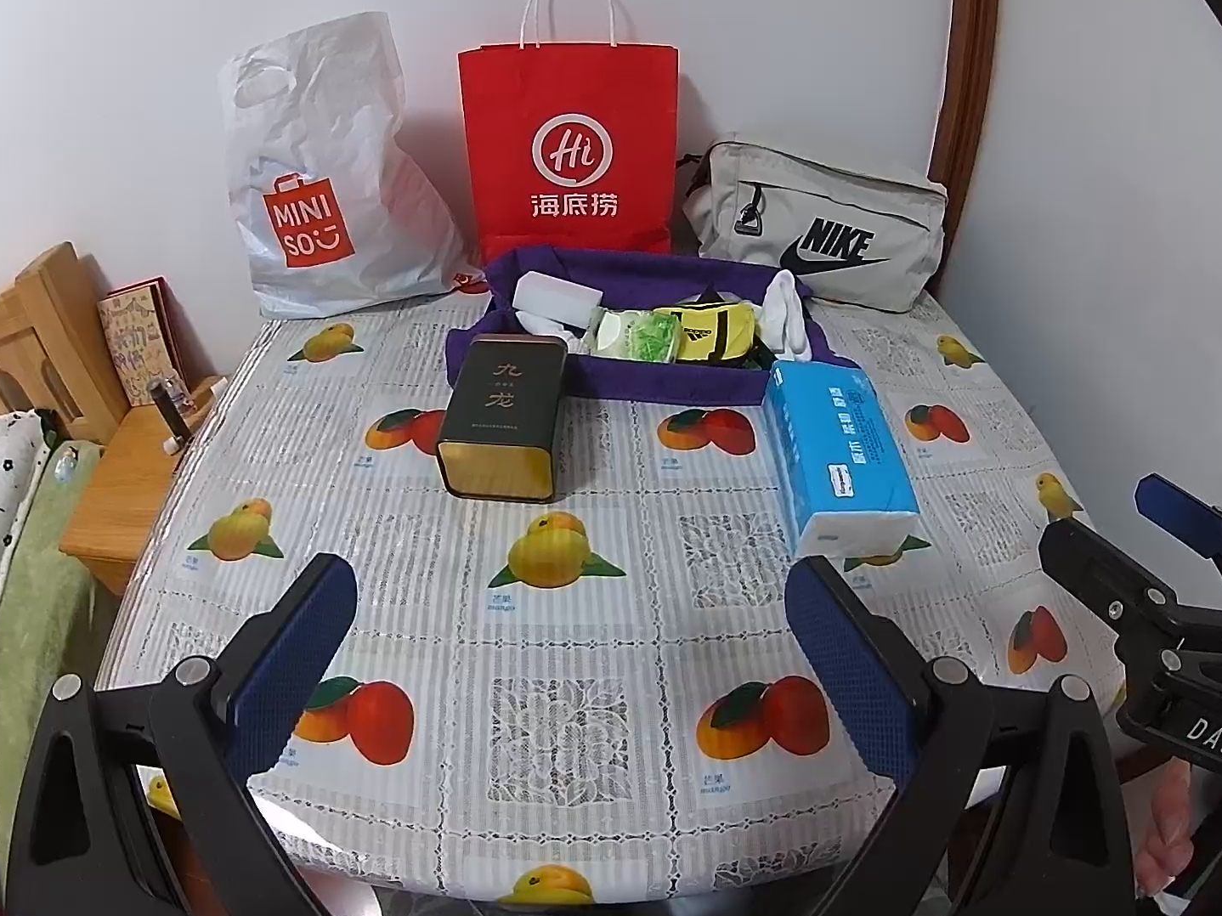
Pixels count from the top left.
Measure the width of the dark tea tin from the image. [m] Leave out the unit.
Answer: 0.078
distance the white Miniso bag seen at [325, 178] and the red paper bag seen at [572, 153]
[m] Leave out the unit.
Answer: 0.258
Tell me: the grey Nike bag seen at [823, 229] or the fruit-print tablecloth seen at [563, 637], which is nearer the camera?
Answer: fruit-print tablecloth
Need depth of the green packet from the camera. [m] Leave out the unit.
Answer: 0.459
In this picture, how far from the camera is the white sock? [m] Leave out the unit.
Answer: 0.461
